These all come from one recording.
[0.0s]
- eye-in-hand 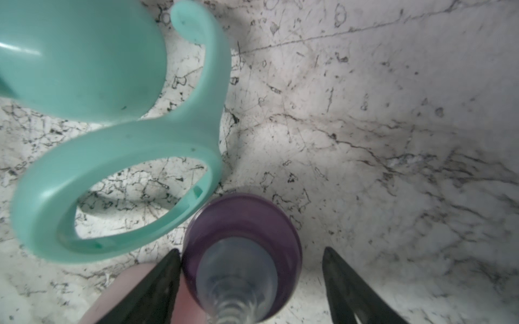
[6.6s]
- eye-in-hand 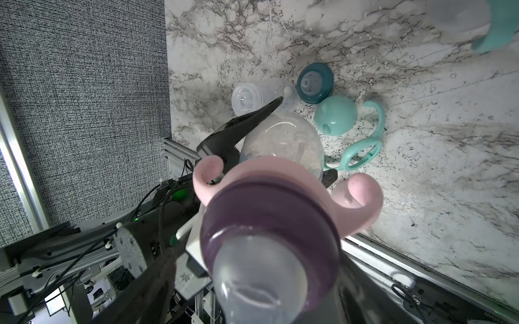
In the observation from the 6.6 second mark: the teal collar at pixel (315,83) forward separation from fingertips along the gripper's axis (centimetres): 28.4
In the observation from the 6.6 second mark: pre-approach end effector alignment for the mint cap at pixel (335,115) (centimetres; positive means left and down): (-13.2, -1.3)
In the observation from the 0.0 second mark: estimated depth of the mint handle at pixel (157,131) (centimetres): 5.6
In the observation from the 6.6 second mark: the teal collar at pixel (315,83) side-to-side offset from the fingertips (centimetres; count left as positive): -10.9
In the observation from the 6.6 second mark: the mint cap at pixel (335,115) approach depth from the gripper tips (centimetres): 23.2
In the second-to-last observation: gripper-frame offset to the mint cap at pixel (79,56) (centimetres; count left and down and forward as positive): (6.3, -8.9, 1.0)
